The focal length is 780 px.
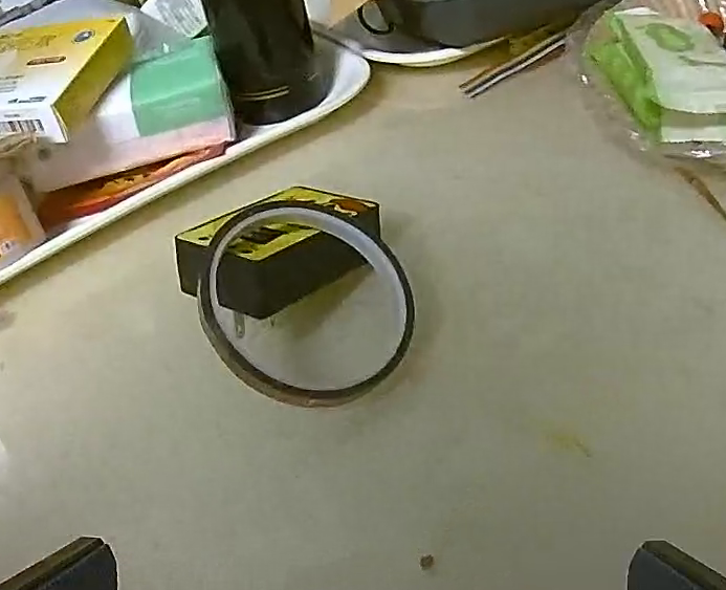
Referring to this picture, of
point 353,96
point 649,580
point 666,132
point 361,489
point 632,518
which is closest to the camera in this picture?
point 649,580

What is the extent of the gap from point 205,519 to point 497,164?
9.76 inches

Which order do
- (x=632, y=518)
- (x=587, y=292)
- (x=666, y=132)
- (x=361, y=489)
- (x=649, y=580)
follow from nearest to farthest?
1. (x=649, y=580)
2. (x=632, y=518)
3. (x=361, y=489)
4. (x=587, y=292)
5. (x=666, y=132)

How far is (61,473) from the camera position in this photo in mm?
321

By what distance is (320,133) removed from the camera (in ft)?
1.61

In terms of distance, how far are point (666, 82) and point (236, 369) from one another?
250mm

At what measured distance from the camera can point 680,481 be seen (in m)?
0.25

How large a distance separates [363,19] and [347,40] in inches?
1.23

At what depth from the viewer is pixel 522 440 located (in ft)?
0.92

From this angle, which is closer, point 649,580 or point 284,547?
point 649,580

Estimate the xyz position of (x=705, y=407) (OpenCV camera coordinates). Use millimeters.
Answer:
(129, 41, 273)

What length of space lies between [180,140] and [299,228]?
0.17 m

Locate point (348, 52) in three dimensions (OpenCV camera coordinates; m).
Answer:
(-0.011, -0.171, 0.536)

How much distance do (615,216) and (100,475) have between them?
0.875 ft

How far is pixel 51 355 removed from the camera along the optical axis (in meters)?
0.38

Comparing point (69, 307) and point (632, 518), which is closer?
point (632, 518)

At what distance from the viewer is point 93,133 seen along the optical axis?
45.4cm

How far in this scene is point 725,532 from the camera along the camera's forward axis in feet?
0.76

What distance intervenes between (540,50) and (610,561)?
37.4 cm

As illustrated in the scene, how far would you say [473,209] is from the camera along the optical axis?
0.40 metres

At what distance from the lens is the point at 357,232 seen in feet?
1.09

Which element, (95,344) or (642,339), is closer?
(642,339)

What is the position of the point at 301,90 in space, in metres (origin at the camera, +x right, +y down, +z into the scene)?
(-0.040, -0.134, 0.501)
